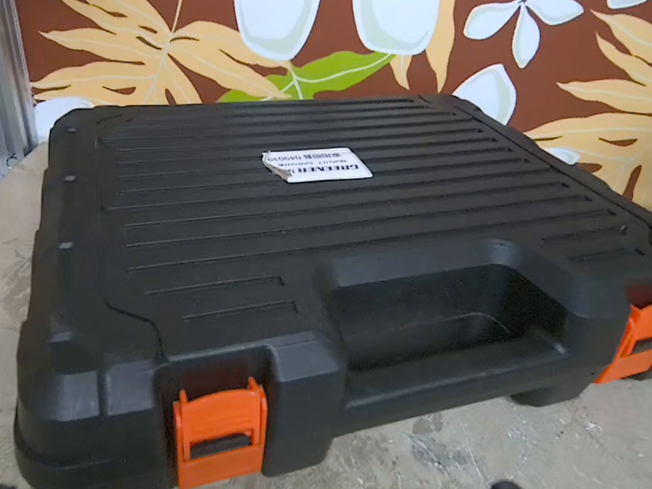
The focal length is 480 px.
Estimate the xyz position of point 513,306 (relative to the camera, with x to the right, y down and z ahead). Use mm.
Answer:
(95, 30, 264)

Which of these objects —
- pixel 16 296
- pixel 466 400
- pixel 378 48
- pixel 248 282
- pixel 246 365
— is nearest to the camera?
pixel 246 365

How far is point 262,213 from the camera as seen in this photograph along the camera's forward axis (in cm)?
25.5

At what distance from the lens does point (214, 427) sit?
0.572 ft

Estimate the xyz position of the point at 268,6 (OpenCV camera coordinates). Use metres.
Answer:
(-0.055, -0.206, 0.435)

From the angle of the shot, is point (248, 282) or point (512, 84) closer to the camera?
point (248, 282)

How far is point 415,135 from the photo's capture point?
37.5 centimetres

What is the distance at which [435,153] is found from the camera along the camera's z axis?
1.148 feet

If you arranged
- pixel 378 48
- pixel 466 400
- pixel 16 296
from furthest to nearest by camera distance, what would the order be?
pixel 378 48, pixel 16 296, pixel 466 400

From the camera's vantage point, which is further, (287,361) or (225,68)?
(225,68)

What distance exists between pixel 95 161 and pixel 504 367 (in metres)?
0.244

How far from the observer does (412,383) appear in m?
0.216

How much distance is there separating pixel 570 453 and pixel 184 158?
262mm

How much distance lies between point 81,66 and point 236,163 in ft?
0.902

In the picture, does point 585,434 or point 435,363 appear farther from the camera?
point 585,434

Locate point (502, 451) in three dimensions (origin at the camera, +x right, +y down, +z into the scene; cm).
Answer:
(8.7, 9.8, 25.8)

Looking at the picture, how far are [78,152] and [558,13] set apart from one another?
418 mm

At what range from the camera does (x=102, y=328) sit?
0.562 feet

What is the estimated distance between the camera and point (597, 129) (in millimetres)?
511

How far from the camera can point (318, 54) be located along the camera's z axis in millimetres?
460

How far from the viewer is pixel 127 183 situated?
10.10 inches

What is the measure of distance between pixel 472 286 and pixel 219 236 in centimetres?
13.4

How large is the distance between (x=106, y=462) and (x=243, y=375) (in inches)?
2.23
